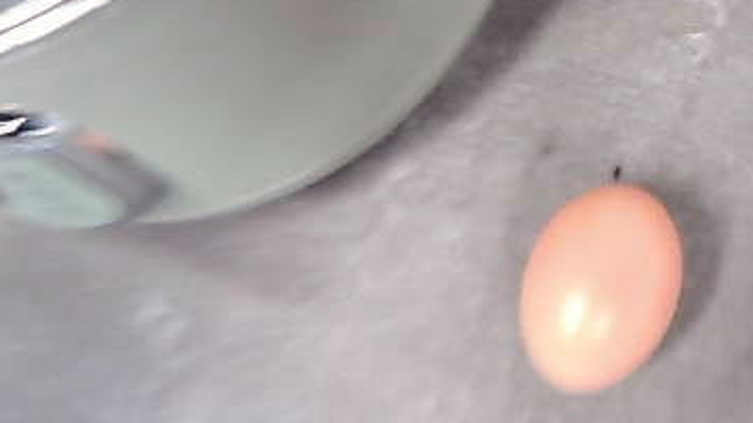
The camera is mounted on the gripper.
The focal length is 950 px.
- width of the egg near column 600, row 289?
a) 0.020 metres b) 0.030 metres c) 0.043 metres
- c
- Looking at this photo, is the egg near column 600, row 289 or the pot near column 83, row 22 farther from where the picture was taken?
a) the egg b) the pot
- a
